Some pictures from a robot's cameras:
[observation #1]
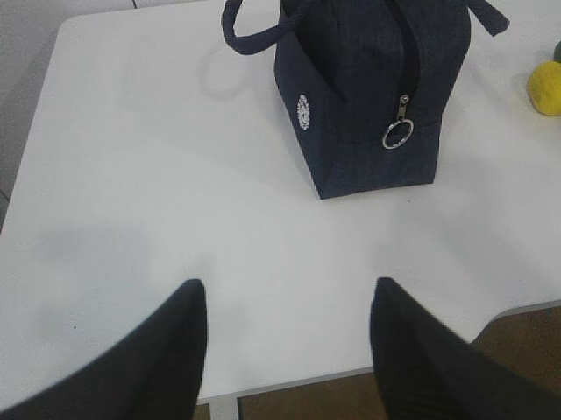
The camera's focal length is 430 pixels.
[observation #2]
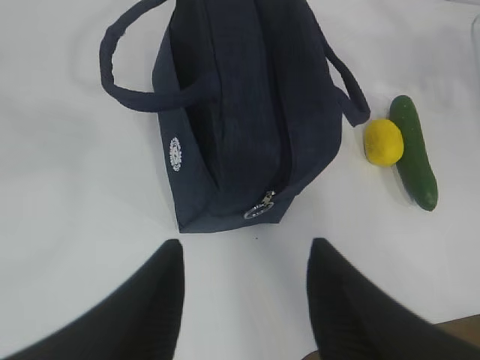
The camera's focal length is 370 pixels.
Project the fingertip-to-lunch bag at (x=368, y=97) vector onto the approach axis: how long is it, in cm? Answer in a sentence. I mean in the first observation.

Along the tool axis, the lunch bag at (x=368, y=97) sits beyond the tool tip by 26.1 cm.

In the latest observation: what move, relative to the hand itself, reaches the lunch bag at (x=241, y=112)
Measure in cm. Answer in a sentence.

Along the gripper's own axes, the lunch bag at (x=241, y=112) is offset from the fingertips by 0.3 cm left, 1.0 cm up and 18.3 cm forward.

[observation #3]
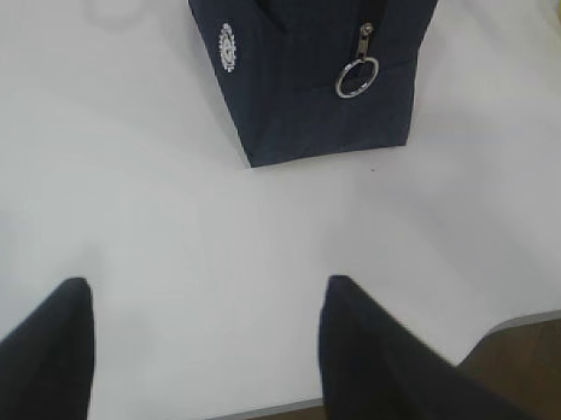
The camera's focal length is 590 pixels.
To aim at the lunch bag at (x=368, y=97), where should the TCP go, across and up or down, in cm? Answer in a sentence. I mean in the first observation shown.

Pointing the fingers straight at the lunch bag at (x=368, y=97) calls for a shift of 6.9 cm right and 2.1 cm up.

